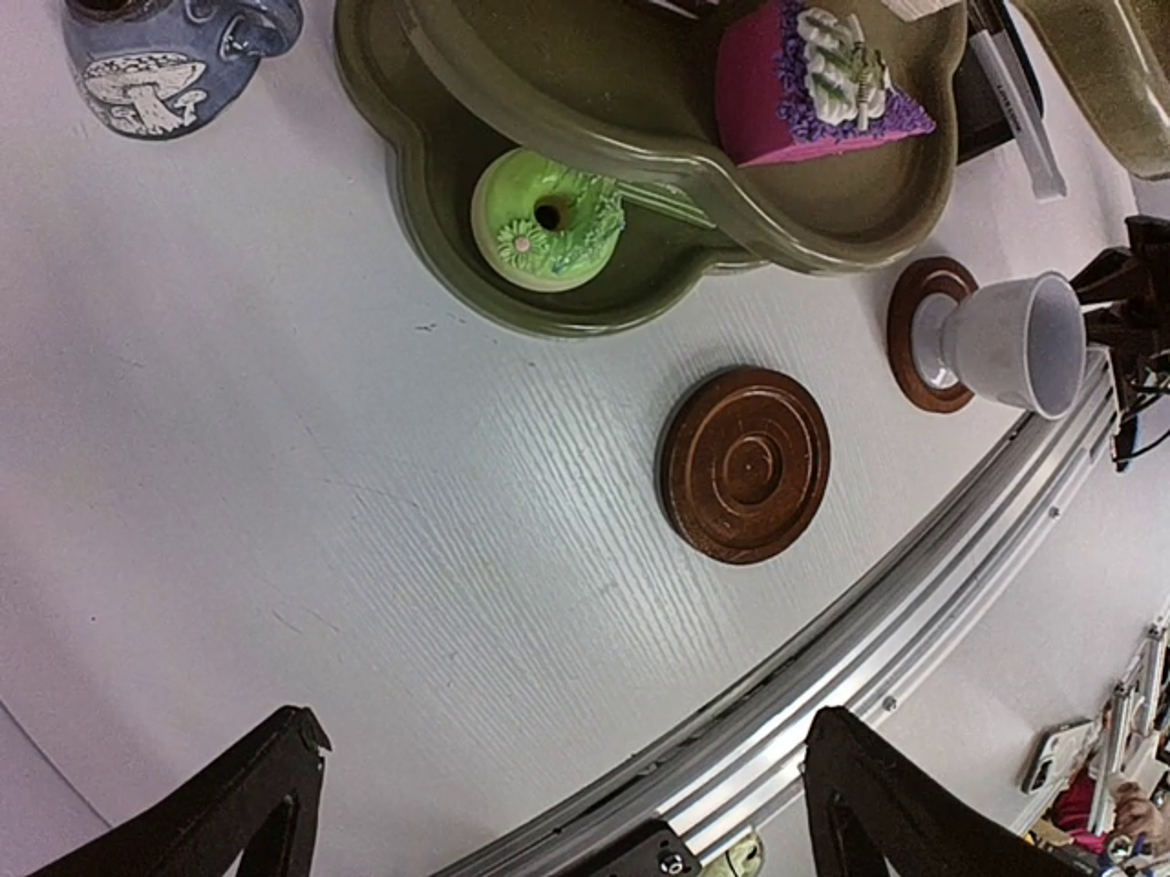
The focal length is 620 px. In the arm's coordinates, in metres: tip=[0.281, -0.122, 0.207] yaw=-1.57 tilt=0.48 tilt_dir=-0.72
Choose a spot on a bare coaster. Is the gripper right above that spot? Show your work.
Bare coaster: pixel (744, 464)
Where the gripper would land: (424, 504)
Error right in the image ≈ 0.171 m
Error up in the image ≈ 0.013 m
Image right, in the arm's axes = (cos(yaw), sin(yaw)) = (cos(-1.57), sin(-1.57)) = (0.001, -1.000)
Image up, in the arm's axes = (-sin(yaw), cos(yaw)) = (1.000, 0.001)
Move = error right × image right + error up × image up = 0.171 × (0.001, -1.000) + 0.013 × (1.000, 0.001) = (0.013, -0.171) m
New position = tip + move = (0.281, -0.122) + (0.013, -0.171) = (0.294, -0.293) m
Length of the move = √(0.013² + (-0.171)²) = 0.171 m
Lined up (within 0.02 m)? 0.171 ≥ 0.02, so no
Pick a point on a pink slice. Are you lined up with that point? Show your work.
Pink slice: pixel (805, 81)
Where the gripper would land: (424, 504)
Error right in the image ≈ 0.080 m
Error up in the image ≈ 0.142 m
Image right, in the arm's axes = (cos(yaw), sin(yaw)) = (cos(-1.57), sin(-1.57)) = (0.001, -1.000)
Image up, in the arm's axes = (-sin(yaw), cos(yaw)) = (1.000, 0.001)
Move = error right × image right + error up × image up = 0.080 × (0.001, -1.000) + 0.142 × (1.000, 0.001) = (0.142, -0.080) m
New position = tip + move = (0.281, -0.122) + (0.142, -0.080) = (0.423, -0.202) m
Length of the move = √(0.142² + (-0.080)²) = 0.163 m
Lined up (within 0.02 m)? 0.163 ≥ 0.02, so no
